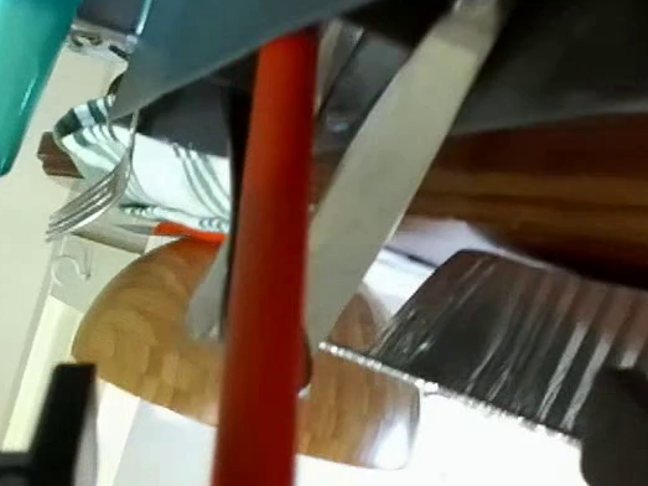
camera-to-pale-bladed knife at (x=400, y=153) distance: 19 cm
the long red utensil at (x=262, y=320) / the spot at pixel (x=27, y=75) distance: 22 cm
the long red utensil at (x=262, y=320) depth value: 15 cm
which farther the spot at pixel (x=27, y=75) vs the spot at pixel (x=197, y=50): the spot at pixel (x=27, y=75)
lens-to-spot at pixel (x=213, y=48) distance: 25 cm
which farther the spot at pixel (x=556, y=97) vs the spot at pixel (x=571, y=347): the spot at pixel (x=571, y=347)
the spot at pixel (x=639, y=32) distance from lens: 18 cm
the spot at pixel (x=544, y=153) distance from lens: 33 cm
